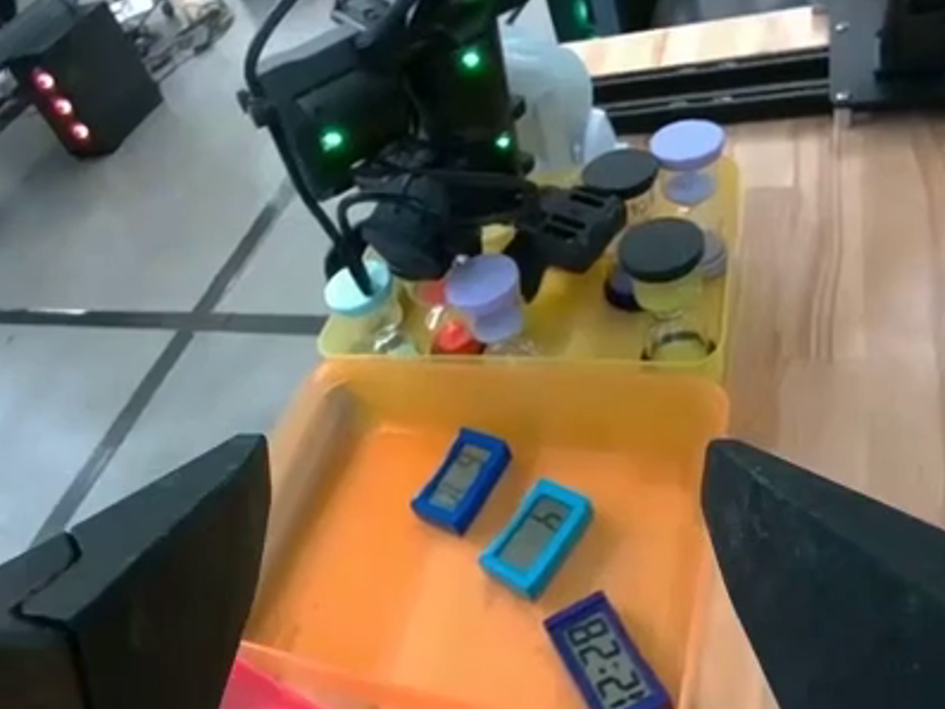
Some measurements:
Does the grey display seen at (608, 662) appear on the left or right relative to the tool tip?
That's right.
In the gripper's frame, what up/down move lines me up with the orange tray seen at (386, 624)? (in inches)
The TCP, moving up or down in the gripper frame to center on the orange tray seen at (386, 624), needs to go 9.2 inches down.
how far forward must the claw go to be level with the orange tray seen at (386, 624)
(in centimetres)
I'd say 25.3 centimetres.
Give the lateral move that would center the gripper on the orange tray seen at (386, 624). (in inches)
Estimate: 1.4 inches to the left.
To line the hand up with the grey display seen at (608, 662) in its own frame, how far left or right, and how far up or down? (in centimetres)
Shift 7.3 centimetres to the right and 20.7 centimetres down.
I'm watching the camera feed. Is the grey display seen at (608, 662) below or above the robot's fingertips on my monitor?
In the image, the grey display seen at (608, 662) is below the robot's fingertips.
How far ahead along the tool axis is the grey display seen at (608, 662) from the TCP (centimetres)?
Around 19.5 centimetres forward.
